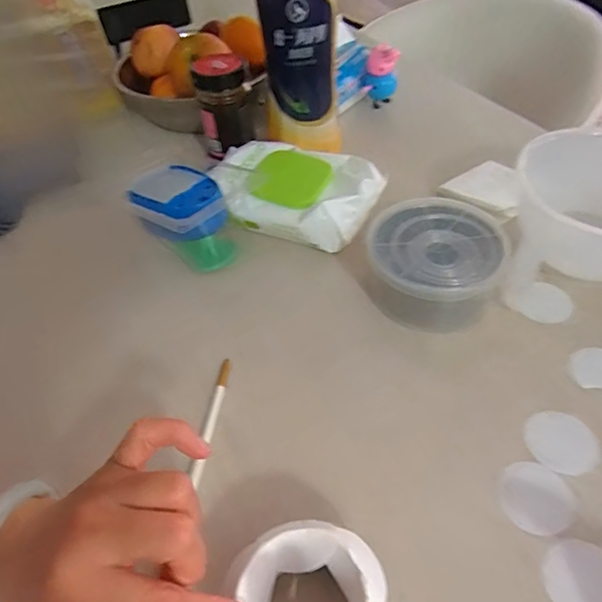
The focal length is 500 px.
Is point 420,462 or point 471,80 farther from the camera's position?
point 471,80

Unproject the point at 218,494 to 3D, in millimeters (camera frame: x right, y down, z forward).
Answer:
(-58, 137, 353)

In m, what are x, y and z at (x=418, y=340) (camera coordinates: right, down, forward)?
(0.103, 0.035, 0.435)

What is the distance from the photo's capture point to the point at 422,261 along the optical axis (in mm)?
418

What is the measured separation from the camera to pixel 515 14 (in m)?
0.849

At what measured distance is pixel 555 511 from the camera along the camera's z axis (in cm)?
33.1

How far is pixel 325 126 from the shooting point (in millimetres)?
573

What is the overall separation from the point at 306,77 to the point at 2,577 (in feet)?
1.628

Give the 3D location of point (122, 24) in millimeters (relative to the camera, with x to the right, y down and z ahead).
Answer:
(-278, -431, 777)

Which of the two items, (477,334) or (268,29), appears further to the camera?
(268,29)

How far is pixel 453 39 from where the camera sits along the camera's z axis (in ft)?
2.959

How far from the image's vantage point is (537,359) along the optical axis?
0.410 m

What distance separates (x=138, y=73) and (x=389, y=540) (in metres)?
0.665

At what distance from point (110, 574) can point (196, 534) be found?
41 mm

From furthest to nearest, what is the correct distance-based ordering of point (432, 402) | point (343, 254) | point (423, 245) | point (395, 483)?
point (343, 254) → point (423, 245) → point (432, 402) → point (395, 483)

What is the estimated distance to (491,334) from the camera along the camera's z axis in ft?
1.414

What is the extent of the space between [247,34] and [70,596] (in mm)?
646

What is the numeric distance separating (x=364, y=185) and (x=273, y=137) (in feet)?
0.485

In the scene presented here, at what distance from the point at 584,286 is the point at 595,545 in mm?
232

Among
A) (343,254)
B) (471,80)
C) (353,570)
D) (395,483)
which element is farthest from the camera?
(471,80)

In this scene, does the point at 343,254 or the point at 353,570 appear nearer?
the point at 353,570

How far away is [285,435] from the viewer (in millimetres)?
376

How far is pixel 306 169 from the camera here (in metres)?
0.529
